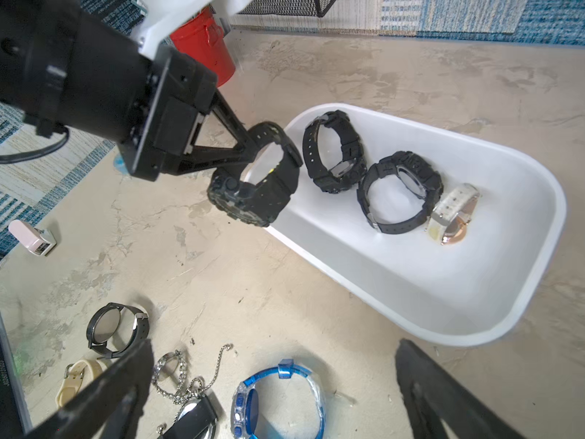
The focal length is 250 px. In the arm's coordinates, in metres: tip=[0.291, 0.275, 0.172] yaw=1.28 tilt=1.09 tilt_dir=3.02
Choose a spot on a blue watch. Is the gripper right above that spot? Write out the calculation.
Blue watch: at (244, 412)
Spot straight below the gripper: (329, 381)
Offset right in the image ≈ -0.066 m
Offset up in the image ≈ -0.021 m
Image right, in the arm's axes = (cos(yaw), sin(yaw)) = (cos(1.28), sin(1.28)) = (0.287, 0.958)
Image up, in the arm's axes = (-sin(yaw), cos(yaw)) = (-0.958, 0.287)
Move = offset right × image right + offset up × image up = -0.066 × (0.287, 0.958) + (-0.021) × (-0.958, 0.287) = (0.001, -0.069) m
Target = tip + move = (0.291, 0.275) + (0.001, -0.069) = (0.292, 0.206) m
Distance to move = √(0.001² + (-0.069)²) = 0.069 m
Lined up (within 0.02 m)? 0.069 ≥ 0.02, so no
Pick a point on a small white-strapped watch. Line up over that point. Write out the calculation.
Small white-strapped watch: at (451, 217)
Spot straight below the gripper: (329, 381)
Offset right in the image ≈ 0.121 m
Offset up in the image ≈ 0.106 m
Image right, in the arm's axes = (cos(yaw), sin(yaw)) = (cos(1.28), sin(1.28)) = (0.287, 0.958)
Image up, in the arm's axes = (-sin(yaw), cos(yaw)) = (-0.958, 0.287)
Move = offset right × image right + offset up × image up = 0.121 × (0.287, 0.958) + 0.106 × (-0.958, 0.287) = (-0.067, 0.146) m
Target = tip + move = (0.291, 0.275) + (-0.067, 0.146) = (0.224, 0.421) m
Distance to move = √((-0.067)² + 0.146²) = 0.161 m
Lined up already (within 0.02 m)? 0.161 ≥ 0.02, so no
